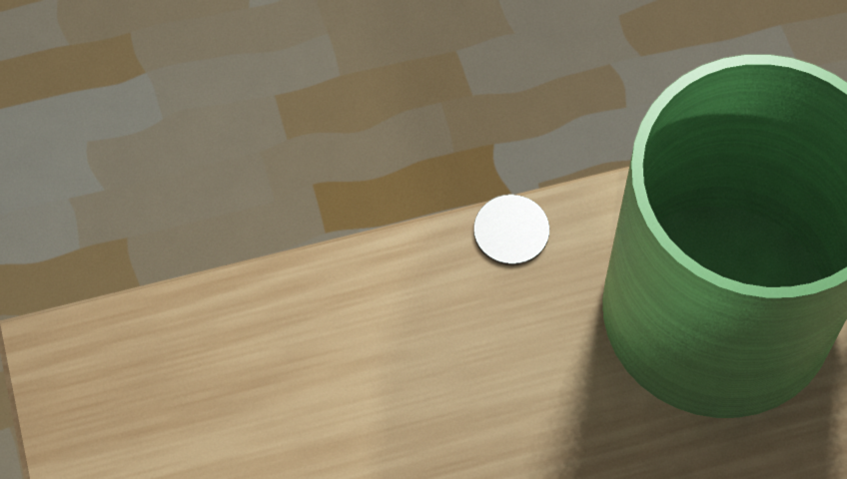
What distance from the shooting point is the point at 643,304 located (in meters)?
0.55

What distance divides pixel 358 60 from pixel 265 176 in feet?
0.44

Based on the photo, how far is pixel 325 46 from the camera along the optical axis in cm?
166.7

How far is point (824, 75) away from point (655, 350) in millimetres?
96

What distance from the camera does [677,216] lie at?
0.62 metres

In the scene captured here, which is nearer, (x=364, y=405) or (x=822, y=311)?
(x=822, y=311)

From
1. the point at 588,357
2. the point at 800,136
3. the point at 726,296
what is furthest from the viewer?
the point at 588,357

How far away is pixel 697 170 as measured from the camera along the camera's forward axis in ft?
1.95

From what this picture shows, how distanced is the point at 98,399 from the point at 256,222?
1002 mm

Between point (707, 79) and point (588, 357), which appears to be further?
point (588, 357)

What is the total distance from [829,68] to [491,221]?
109.5 centimetres

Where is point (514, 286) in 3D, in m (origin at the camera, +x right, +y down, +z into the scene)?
(0.029, 0.015, 0.614)

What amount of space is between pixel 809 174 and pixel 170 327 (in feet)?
0.67

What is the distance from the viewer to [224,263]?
158.3 cm

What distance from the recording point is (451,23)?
5.498ft

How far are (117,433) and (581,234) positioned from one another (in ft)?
0.52

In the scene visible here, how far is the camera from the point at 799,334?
53.6cm

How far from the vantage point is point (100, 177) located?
1.62m

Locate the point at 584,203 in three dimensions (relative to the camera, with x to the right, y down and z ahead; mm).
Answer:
(52, -12, 626)

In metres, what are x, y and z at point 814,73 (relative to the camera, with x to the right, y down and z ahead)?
(0.108, -0.046, 0.535)

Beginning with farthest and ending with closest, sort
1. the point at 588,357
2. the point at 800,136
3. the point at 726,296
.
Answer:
the point at 588,357 > the point at 800,136 > the point at 726,296

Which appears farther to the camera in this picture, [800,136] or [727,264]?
[727,264]

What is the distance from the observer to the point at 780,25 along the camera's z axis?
1674mm
